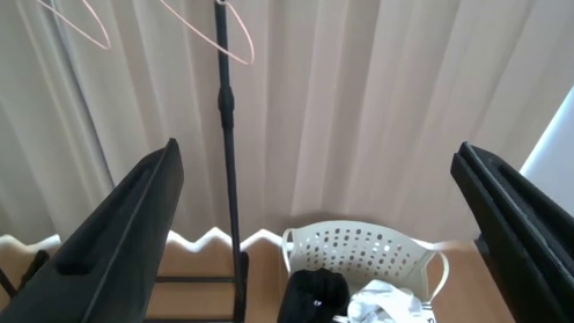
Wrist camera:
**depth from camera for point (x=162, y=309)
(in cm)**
128.3

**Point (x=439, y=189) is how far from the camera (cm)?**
135.5

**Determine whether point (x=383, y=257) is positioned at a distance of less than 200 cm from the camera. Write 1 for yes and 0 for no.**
1

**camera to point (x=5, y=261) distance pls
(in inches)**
54.7

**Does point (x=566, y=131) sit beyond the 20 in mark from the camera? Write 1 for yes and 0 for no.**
1

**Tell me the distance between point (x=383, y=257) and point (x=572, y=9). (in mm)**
863

